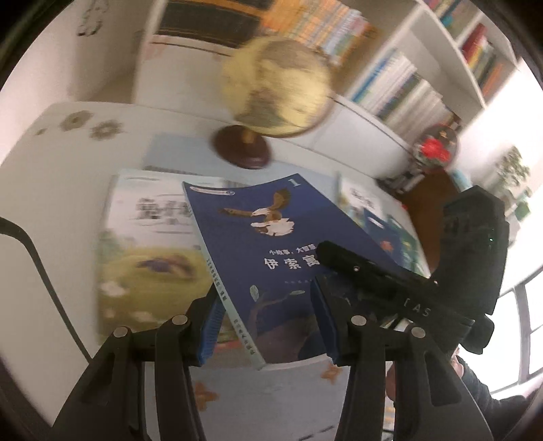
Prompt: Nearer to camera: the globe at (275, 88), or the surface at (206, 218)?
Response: surface at (206, 218)

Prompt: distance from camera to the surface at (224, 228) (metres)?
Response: 0.176

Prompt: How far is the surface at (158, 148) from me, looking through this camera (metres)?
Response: 0.334

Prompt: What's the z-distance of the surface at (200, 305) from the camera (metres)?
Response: 0.090

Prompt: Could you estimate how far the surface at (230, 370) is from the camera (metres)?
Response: 0.209

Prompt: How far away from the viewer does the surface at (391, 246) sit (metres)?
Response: 0.487

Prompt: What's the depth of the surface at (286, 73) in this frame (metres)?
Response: 0.230

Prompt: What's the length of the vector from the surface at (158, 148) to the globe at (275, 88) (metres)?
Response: 0.239

